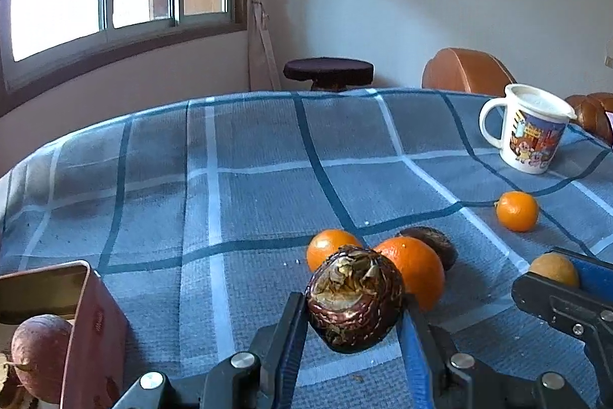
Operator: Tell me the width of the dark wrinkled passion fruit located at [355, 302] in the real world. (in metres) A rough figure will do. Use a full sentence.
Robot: Side to side, the width of the dark wrinkled passion fruit located at [355, 302] is about 0.03 metres.
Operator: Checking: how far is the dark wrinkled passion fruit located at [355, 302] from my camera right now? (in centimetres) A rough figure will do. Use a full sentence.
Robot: From the viewpoint of this photo, the dark wrinkled passion fruit located at [355, 302] is 10 centimetres away.
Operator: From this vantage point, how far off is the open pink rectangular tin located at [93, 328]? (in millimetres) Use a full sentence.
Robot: The open pink rectangular tin located at [93, 328] is at a depth of 112 millimetres.
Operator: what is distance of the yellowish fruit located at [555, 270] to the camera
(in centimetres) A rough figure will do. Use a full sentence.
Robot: The distance from the camera to the yellowish fruit located at [555, 270] is 12 centimetres.
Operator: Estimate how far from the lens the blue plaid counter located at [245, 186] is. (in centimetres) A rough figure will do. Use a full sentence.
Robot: Looking through the camera, the blue plaid counter located at [245, 186] is about 27 centimetres away.
